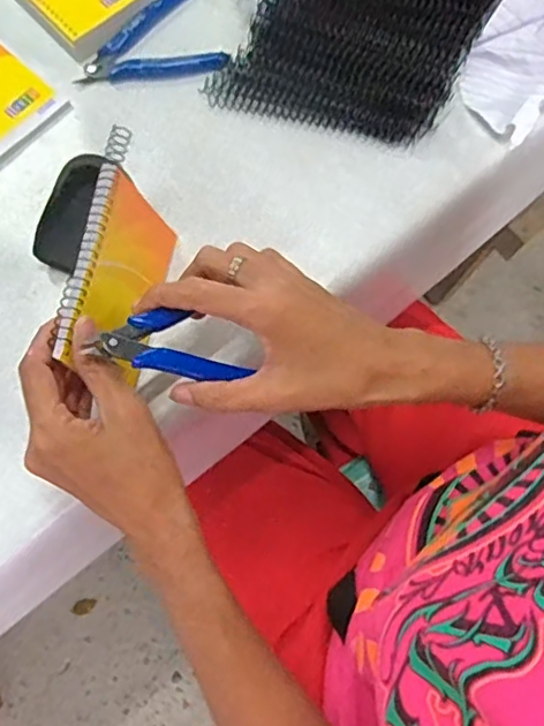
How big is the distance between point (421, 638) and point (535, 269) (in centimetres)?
115.7

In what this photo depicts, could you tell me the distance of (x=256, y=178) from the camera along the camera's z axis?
0.485 meters

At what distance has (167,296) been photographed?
0.368 m

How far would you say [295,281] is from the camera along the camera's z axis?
38.2 cm

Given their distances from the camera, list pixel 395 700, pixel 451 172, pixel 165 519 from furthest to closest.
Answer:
pixel 451 172 > pixel 165 519 > pixel 395 700

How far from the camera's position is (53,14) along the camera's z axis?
50.6 centimetres

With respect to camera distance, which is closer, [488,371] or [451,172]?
[488,371]

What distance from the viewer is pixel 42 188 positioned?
0.483 meters

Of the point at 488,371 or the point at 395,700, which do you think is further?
the point at 488,371

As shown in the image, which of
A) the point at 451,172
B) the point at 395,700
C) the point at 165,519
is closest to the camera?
the point at 395,700

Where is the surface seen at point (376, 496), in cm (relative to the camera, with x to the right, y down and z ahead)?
(10.1, 13.1, 65.6)

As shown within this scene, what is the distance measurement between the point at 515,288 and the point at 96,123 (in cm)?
99.3

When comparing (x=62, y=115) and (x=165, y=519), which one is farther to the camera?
(x=62, y=115)

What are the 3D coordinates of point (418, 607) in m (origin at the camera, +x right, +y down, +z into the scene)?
(0.062, 0.105, 0.286)

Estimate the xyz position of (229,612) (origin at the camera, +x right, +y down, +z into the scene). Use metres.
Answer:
(-0.024, 0.136, 0.360)

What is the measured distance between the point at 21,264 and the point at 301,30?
27.2 centimetres

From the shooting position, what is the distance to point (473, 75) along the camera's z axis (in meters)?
0.502

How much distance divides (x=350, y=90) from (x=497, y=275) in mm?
885

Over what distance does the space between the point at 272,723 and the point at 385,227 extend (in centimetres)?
32.0

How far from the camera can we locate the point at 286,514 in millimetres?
600

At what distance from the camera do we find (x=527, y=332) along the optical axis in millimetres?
1266

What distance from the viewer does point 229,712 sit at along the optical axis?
13.48 inches

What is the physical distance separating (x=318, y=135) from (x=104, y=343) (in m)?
0.243
